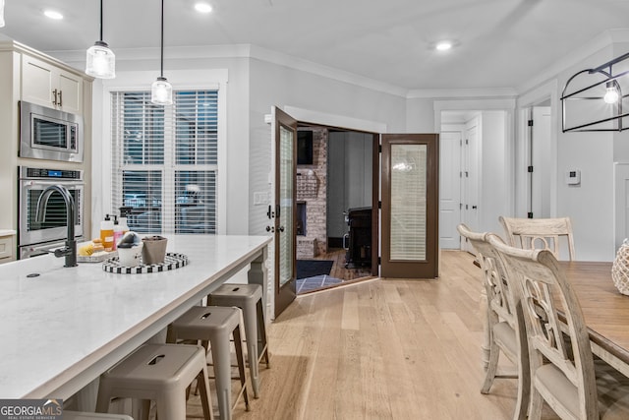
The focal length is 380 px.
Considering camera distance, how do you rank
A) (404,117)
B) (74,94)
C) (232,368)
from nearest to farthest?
(232,368) → (74,94) → (404,117)

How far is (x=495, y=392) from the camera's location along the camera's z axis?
2.19 m

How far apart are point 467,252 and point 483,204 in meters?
0.99

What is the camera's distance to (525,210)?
5.19 m

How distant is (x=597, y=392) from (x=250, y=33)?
3563 mm

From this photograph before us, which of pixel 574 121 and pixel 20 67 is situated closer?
pixel 20 67

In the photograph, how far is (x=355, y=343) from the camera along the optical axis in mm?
2902

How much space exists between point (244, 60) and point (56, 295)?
3230 mm

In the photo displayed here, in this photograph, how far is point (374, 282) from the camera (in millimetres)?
4945

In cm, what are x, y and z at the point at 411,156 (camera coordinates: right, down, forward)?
(130, -71, 511)

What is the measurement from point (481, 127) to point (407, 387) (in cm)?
579

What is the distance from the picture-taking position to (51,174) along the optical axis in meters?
3.28

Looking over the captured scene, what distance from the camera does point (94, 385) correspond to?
1.44 metres

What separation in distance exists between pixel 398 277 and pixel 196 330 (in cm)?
388

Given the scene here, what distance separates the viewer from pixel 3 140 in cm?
294

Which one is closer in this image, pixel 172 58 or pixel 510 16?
pixel 510 16

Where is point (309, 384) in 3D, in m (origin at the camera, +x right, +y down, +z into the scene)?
(-0.03, 1.04, 2.29)

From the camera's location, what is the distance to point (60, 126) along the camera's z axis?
11.0 feet

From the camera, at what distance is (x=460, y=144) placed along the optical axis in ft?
25.3

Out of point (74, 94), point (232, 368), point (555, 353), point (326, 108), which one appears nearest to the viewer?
point (555, 353)

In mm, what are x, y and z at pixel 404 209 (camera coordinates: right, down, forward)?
(1211, -13, 5141)

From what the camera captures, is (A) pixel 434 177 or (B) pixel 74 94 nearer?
(B) pixel 74 94

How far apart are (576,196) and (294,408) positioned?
11.9ft
